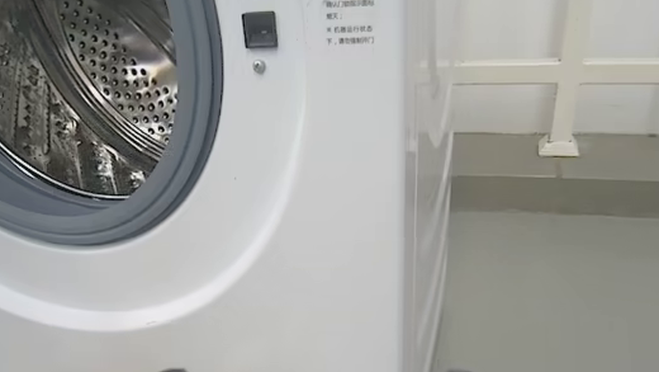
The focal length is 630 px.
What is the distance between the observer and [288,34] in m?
0.405

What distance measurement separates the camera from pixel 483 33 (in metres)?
1.211

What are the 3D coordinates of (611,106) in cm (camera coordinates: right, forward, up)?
(53.8, 127.5, 14.8)

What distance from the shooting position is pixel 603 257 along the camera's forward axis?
1022 millimetres

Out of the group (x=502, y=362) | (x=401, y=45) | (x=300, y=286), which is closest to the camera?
(x=401, y=45)

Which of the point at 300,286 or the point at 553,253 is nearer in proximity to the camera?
the point at 300,286

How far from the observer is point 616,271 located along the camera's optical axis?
983 mm

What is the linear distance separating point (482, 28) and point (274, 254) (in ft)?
2.875

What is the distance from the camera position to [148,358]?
0.533 meters

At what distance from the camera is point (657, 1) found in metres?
1.144

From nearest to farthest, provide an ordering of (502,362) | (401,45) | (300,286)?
(401,45) → (300,286) → (502,362)

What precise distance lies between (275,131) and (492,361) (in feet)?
1.647

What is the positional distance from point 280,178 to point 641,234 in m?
0.854

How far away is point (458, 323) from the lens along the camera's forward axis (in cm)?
87.9

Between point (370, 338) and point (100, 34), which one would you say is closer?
point (370, 338)

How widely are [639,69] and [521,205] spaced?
0.298 meters

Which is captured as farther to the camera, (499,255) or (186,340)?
(499,255)

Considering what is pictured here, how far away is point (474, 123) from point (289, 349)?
2.950 feet

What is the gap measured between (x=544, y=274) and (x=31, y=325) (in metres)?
0.745

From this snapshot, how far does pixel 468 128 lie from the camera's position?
130.5 centimetres

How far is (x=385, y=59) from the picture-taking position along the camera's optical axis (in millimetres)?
383

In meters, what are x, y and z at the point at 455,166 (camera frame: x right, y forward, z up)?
(0.232, 1.210, 0.032)

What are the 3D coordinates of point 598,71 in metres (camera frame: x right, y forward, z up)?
(0.464, 1.160, 0.193)
